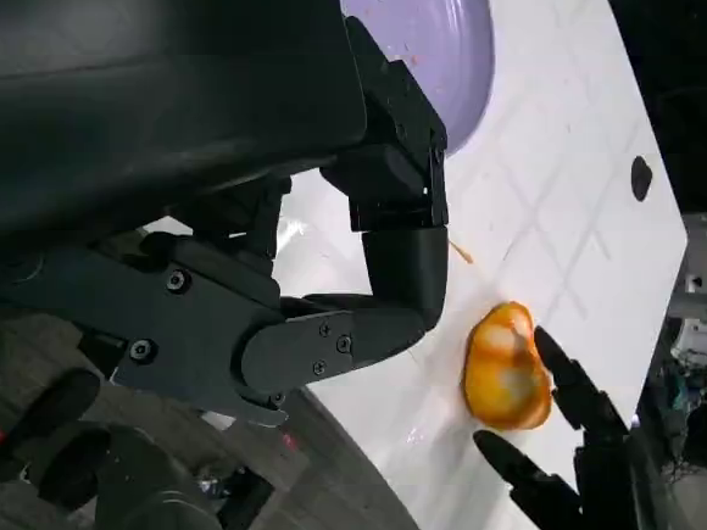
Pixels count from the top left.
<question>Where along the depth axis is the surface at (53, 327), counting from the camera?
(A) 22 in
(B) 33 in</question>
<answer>(B) 33 in</answer>
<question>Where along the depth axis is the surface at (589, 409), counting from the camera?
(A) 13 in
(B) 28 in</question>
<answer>(A) 13 in</answer>
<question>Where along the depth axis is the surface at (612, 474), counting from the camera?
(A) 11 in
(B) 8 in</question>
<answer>(A) 11 in</answer>
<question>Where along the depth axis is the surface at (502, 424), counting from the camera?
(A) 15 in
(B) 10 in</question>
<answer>(A) 15 in</answer>
